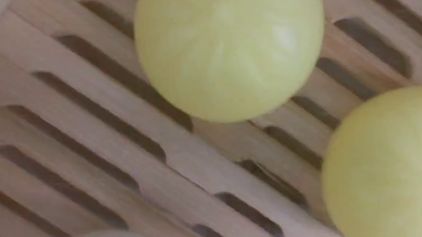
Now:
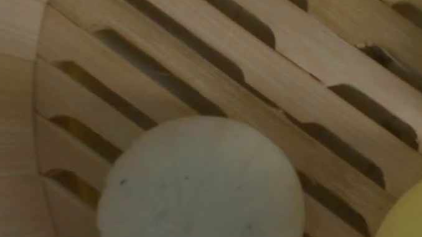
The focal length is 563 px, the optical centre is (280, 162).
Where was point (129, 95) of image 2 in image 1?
[33, 204]
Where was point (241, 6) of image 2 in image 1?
[134, 127]
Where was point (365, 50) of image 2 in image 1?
[241, 163]
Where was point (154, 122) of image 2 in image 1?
[58, 229]
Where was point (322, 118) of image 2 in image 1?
[207, 220]
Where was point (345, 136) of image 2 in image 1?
[226, 235]
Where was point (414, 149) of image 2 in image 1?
out of view
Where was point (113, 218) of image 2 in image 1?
out of view
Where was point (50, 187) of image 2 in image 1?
out of view
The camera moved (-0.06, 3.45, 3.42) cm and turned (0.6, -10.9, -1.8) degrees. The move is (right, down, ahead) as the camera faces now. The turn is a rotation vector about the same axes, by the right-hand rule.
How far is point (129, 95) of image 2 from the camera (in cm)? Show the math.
Same point in image 1: (33, 204)
Lens distortion: small
Corrected for the turn = (33, 204) rotated by (-0.6, 10.9, 1.8) degrees = (151, 202)
Shift in y = 202 - 95 = 107 px
Pixels from centre = 202 - 162 = 40 px
Depth = (focal length · move down - pixels from centre · move ahead) / shift = (563 · 3.45 - 40 · 3.42) / 107 = (1942.35 - 136.8) / 107 = 1805.55 / 107 = 16.9 cm
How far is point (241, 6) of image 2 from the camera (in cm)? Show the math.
Same point in image 1: (134, 127)
Lens distortion: small
Corrected for the turn = (134, 127) rotated by (-0.6, 10.9, 1.8) degrees = (245, 131)
Shift in y = 131 - 6 = 125 px
Pixels from centre = 131 - 162 = -31 px
Depth = (focal length · move down - pixels from centre · move ahead) / shift = (563 · 3.45 - (-31) · 3.42) / 125 = (1942.35 - (-106.02)) / 125 = 2048.37 / 125 = 16.4 cm
